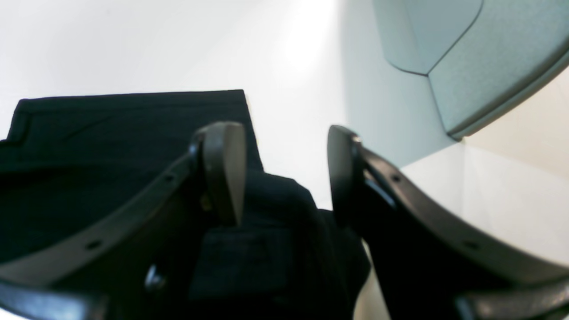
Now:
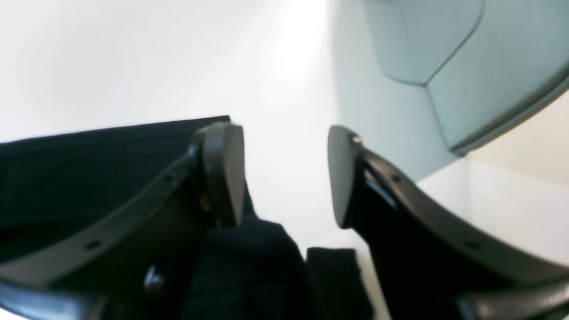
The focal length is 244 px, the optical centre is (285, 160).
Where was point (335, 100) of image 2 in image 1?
[341, 83]
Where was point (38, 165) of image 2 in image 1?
[59, 122]
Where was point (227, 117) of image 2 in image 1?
[241, 92]
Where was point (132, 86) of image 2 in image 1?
[149, 57]
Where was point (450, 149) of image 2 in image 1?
[448, 134]
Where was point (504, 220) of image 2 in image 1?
[495, 201]
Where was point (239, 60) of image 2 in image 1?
[250, 40]
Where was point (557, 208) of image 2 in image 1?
[545, 194]
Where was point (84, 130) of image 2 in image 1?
[104, 93]
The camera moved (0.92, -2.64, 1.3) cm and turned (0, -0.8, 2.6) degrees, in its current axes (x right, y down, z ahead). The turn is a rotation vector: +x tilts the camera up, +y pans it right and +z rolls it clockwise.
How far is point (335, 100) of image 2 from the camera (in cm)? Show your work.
Same point in image 1: (341, 83)
Lens distortion: small
Without the rotation = (341, 83) rotated by (0, 0.8, -2.6) degrees = (341, 80)
Disparity in y = 80 - 100 = -20 px
Pixels from centre = 80 - 160 = -80 px
Depth = (focal length * move down - pixels from centre * move ahead) / disparity = (244 * (-2.64) - (-80) * 1.3) / (-20) = (-644.16 - (-104)) / (-20) = -540.16 / (-20) = 27.0 cm
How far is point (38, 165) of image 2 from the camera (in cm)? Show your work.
Same point in image 1: (59, 122)
Lens distortion: small
Without the rotation = (59, 122) rotated by (0, 0.8, -2.6) degrees = (64, 133)
Disparity in y = 133 - 165 = -32 px
Pixels from centre = 133 - 160 = -27 px
Depth = (focal length * move down - pixels from centre * move ahead) / disparity = (244 * (-2.64) - (-27) * 1.3) / (-32) = (-644.16 - (-35.1)) / (-32) = -609.06 / (-32) = 19.0 cm
